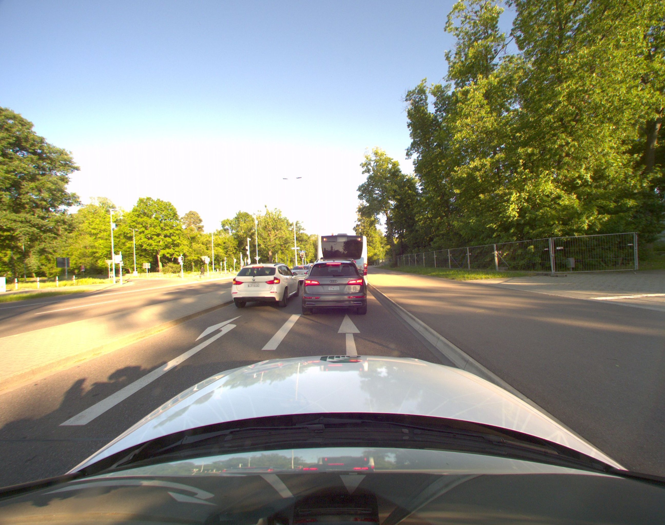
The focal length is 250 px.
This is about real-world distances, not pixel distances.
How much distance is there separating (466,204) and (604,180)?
911cm

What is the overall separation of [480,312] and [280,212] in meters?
68.3

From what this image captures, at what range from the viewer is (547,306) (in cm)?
617

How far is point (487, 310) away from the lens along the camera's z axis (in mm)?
6152

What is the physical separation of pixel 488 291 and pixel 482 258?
13346mm

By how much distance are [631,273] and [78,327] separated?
20819 millimetres

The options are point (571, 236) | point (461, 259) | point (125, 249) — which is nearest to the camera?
point (571, 236)

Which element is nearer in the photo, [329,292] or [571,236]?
[329,292]

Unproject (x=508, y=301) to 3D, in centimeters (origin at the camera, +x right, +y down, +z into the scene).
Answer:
(494, 115, 715)

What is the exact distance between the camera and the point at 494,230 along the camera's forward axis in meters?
17.9

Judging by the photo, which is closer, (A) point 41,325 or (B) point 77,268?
(A) point 41,325

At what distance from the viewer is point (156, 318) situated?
21.5ft

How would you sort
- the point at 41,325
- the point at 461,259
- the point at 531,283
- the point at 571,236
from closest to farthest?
the point at 41,325
the point at 531,283
the point at 571,236
the point at 461,259

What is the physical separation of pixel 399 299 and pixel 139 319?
25.2 feet

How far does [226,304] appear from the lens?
923cm

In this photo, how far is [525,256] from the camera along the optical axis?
16041 mm

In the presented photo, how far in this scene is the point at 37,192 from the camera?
24.2m

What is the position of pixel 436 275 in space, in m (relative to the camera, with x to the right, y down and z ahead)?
(7.27, 1.06, 18.27)

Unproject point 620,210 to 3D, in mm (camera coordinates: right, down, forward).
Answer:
(16529, -2897, 14503)

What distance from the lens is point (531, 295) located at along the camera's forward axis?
777cm

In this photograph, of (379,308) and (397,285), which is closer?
(379,308)

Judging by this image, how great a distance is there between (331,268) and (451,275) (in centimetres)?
1253

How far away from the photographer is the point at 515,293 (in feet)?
27.7
